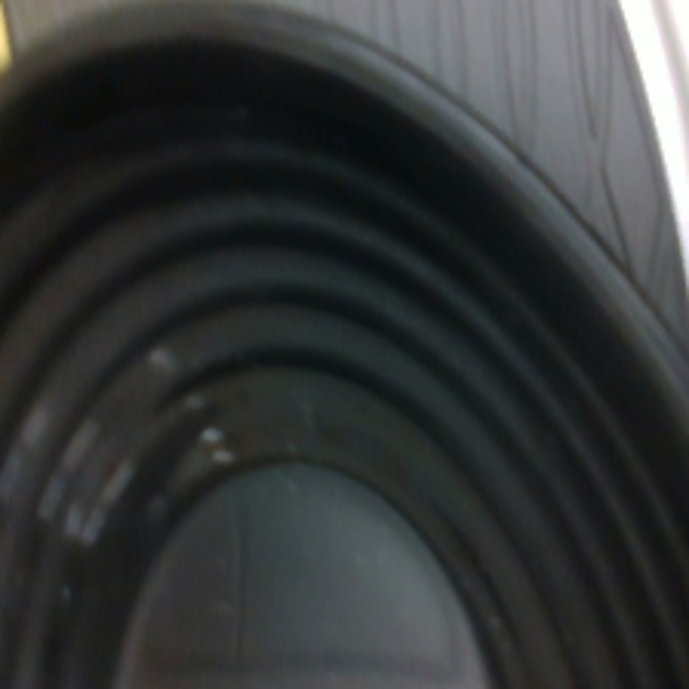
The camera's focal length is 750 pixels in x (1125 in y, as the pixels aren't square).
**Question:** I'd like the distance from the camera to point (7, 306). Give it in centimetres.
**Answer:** About 10.5 centimetres from the camera.

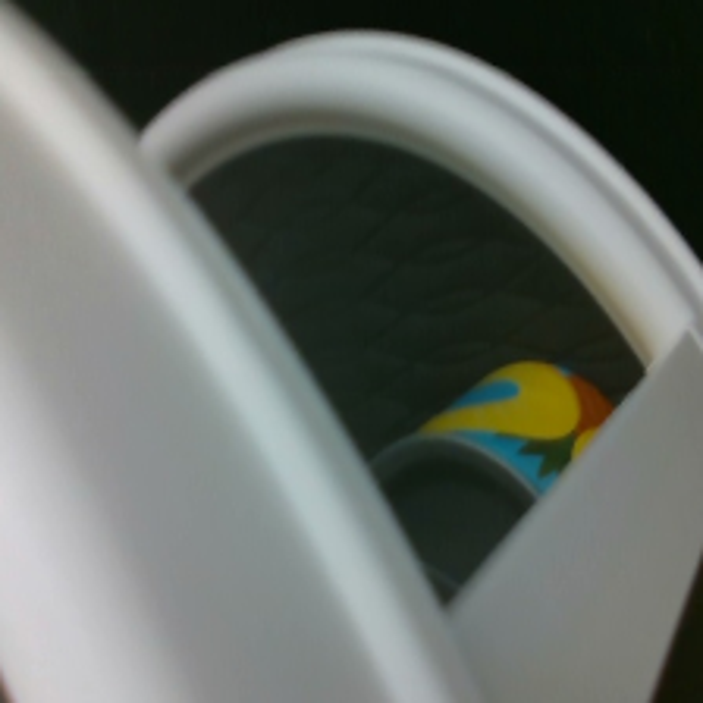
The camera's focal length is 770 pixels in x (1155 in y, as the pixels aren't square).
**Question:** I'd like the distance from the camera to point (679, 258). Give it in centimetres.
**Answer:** About 18.3 centimetres from the camera.

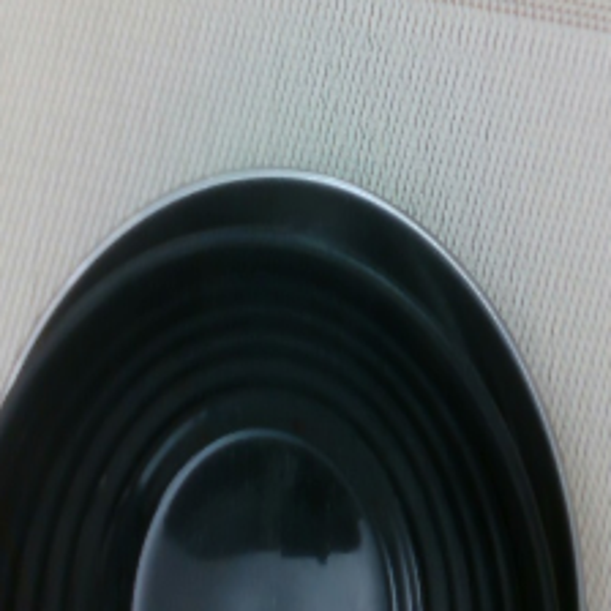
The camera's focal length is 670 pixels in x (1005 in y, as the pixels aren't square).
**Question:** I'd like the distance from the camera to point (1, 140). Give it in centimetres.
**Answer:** About 16.8 centimetres from the camera.

